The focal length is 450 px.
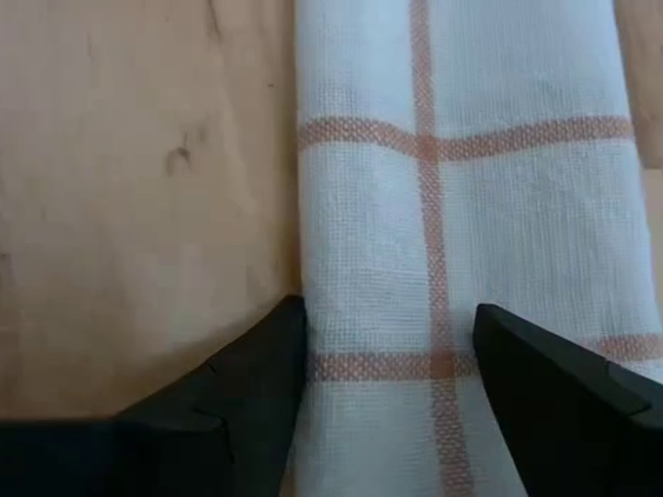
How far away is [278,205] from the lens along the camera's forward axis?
0.353ft

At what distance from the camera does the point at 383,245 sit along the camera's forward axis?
0.339 ft

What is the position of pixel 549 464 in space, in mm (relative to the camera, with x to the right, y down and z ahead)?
(37, 36, 73)

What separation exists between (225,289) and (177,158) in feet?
0.098

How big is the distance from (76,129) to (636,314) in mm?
132

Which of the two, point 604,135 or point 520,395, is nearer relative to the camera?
point 520,395

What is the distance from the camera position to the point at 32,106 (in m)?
0.086

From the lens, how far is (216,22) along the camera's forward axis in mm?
106

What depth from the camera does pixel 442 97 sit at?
120 millimetres

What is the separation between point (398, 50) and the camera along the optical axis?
116mm

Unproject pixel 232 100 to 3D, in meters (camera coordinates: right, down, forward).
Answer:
(-0.023, -0.034, 0.105)

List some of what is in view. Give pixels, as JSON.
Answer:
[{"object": "band", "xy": [428, 147]}]

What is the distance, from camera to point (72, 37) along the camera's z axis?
91 mm

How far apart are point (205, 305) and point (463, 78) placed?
0.294 feet

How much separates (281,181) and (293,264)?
0.066 feet

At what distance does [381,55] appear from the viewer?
113 millimetres
